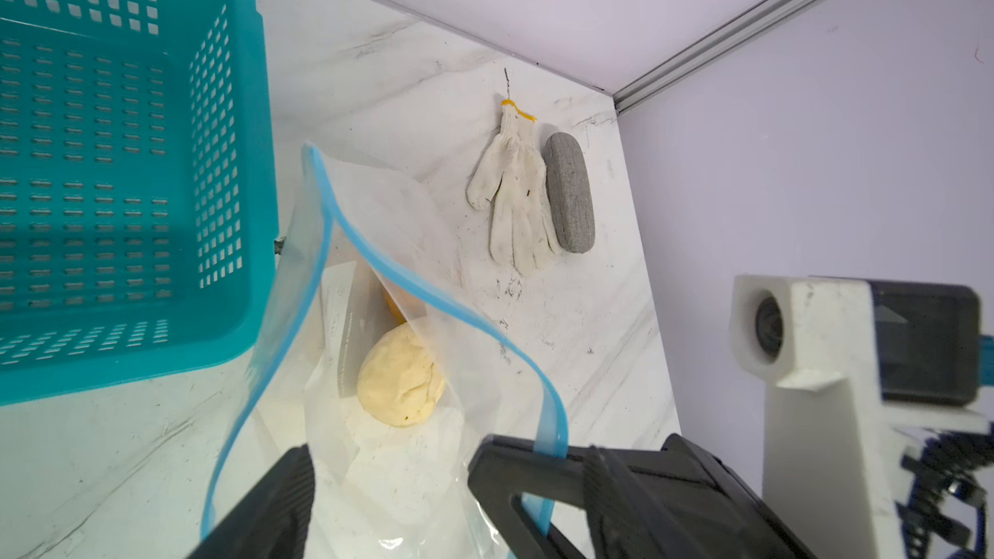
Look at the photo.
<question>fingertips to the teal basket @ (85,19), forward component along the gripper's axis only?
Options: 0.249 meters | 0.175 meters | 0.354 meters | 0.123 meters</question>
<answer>0.249 meters</answer>
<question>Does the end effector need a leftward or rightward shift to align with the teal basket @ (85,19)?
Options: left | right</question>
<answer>left</answer>
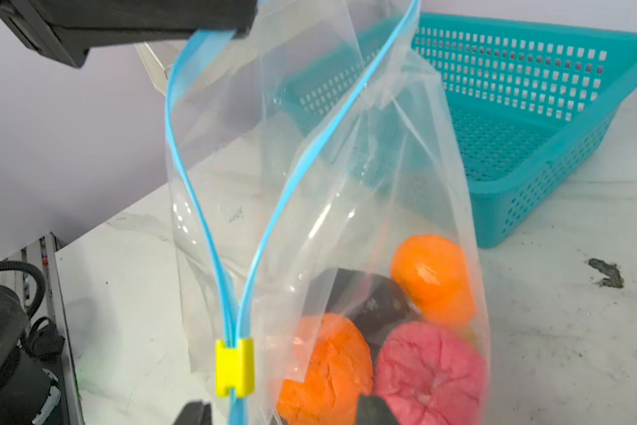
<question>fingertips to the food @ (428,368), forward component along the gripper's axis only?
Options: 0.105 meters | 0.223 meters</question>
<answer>0.105 meters</answer>
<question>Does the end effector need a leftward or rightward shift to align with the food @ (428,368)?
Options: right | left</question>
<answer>right</answer>
